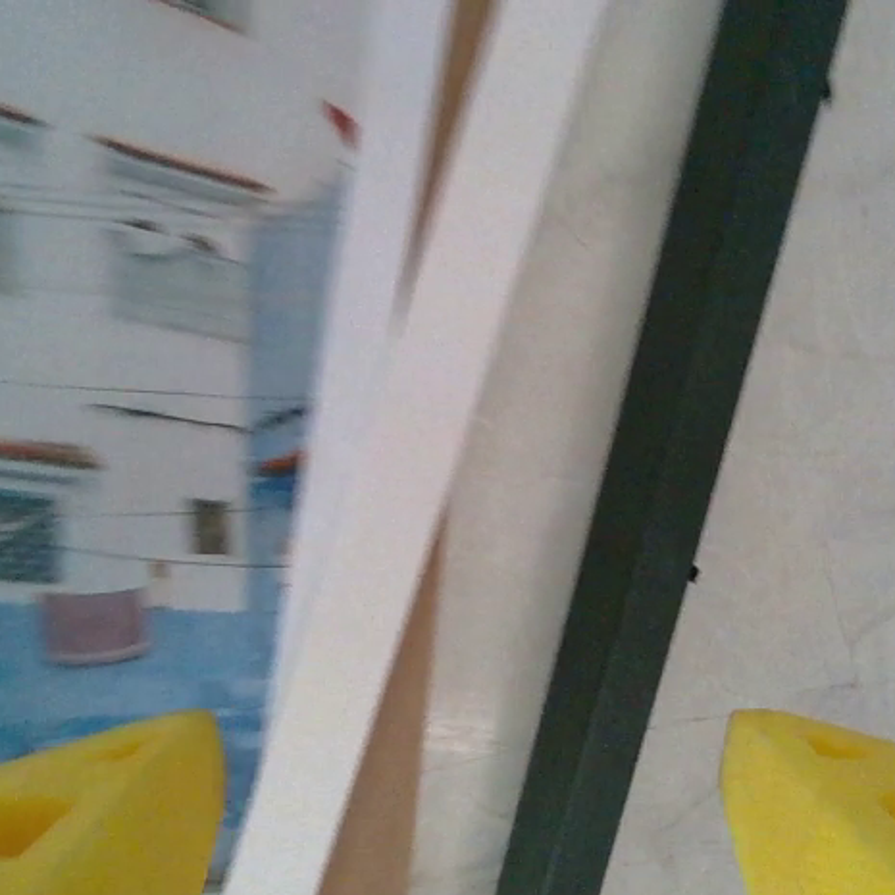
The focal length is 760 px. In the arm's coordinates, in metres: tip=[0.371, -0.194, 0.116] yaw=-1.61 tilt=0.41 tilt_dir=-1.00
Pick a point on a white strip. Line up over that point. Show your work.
White strip: pixel (491, 191)
Spot straight below the gripper: (331, 523)
Error right in the image ≈ 0.041 m
Error up in the image ≈ 0.079 m
Image right, in the arm's axes = (cos(yaw), sin(yaw)) = (cos(-1.61), sin(-1.61)) = (-0.039, -0.999)
Image up, in the arm's axes = (-sin(yaw), cos(yaw)) = (0.999, -0.039)
Move = error right * image right + error up * image up = 0.041 * (-0.039, -0.999) + 0.079 * (0.999, -0.039) = (0.077, -0.044) m
Goal = tip + move = (0.371, -0.194) + (0.077, -0.044) = (0.448, -0.238) m
Distance to move = sqrt(0.077^2 + (-0.044)^2) = 0.089 m
Lined up before the move (within 0.02 m)? 0.089 >= 0.02, so no
